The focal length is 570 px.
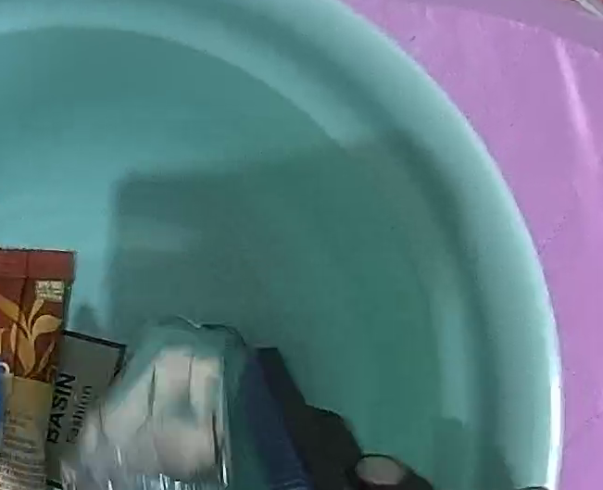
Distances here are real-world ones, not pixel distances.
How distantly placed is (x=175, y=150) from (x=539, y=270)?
0.405 feet

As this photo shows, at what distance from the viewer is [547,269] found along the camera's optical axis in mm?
215

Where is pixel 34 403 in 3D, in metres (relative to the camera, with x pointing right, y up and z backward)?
(-0.086, -0.055, -0.170)

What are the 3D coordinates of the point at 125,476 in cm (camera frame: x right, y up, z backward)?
(-4.5, -6.5, -14.3)

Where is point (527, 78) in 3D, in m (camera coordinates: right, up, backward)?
(0.109, 0.072, -0.243)

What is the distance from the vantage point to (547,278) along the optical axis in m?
0.21

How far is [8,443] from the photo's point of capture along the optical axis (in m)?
0.16

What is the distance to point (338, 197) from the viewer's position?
0.15m

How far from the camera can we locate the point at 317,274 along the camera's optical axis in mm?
180

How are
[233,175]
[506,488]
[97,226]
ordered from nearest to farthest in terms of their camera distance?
[506,488] < [233,175] < [97,226]

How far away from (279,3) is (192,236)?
0.09 m

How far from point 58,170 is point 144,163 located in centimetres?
3.5

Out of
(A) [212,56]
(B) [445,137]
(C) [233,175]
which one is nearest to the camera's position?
(B) [445,137]

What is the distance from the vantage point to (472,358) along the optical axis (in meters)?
0.12

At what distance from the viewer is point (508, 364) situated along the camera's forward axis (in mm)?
115

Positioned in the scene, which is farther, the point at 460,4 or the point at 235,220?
the point at 460,4

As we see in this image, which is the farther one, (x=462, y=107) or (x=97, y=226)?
(x=462, y=107)

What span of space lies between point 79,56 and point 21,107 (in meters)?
0.03

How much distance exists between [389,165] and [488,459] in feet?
0.24

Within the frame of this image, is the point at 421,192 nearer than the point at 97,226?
Yes

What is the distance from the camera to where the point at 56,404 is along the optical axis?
0.19 meters

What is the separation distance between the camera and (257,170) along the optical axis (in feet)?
0.57

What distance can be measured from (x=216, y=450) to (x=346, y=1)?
0.669 ft
